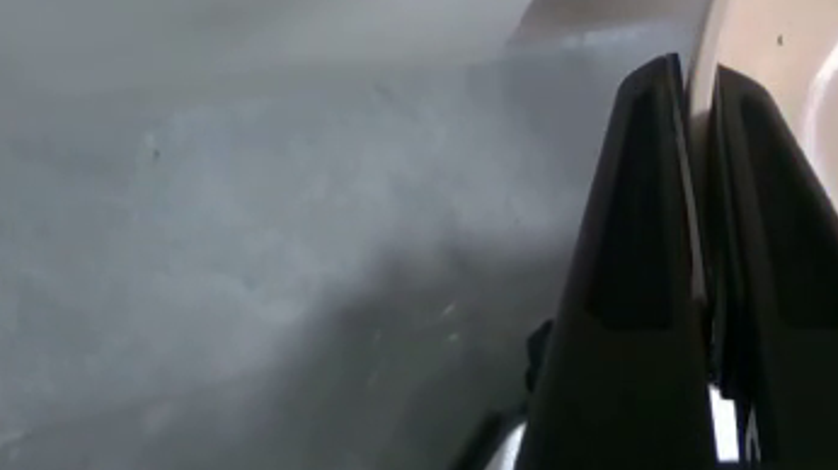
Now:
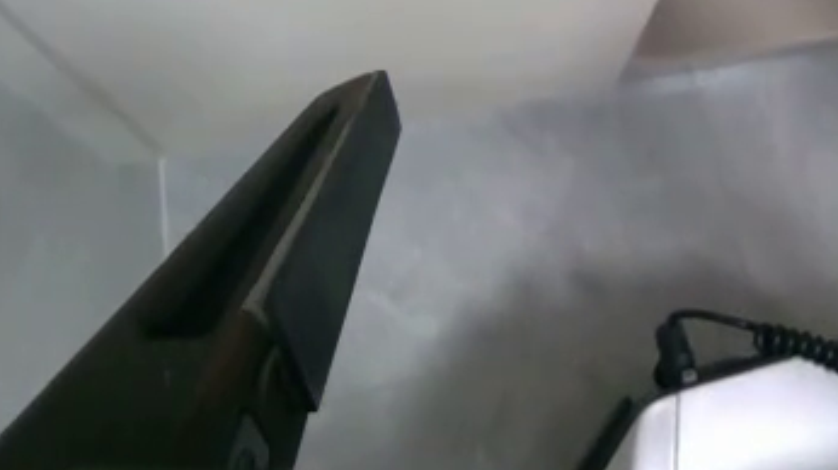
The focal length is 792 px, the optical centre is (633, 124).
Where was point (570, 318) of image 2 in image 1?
[443, 298]
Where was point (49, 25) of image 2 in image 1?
out of view
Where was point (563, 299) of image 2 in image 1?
[436, 278]
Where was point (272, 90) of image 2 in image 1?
[77, 80]
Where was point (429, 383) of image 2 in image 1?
[288, 372]
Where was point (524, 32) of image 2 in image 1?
[383, 19]
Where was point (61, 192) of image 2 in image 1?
out of view
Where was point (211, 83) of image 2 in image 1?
out of view
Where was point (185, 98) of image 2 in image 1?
out of view
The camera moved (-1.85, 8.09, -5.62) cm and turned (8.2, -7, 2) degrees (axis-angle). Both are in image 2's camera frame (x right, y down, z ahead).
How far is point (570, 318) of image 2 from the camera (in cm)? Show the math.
Same point in image 1: (443, 298)
Lens distortion: small
With the camera's turn undone = (443, 298) rotated by (-8.2, 7, -2) degrees = (545, 422)
Disparity in y = 422 - 318 = 104 px
Pixels from centre = 422 - 124 = 298 px
Depth = (focal length · move down - pixels from centre · move ahead) / disparity = (792 · 8.09 - 298 · (-5.62)) / 104 = (6407.28 - (-1674.76)) / 104 = 8082.04 / 104 = 77.7 cm
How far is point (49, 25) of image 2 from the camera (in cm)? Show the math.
Same point in image 1: out of view, so can't triangulate
Estimated depth ≈ 42.6 cm
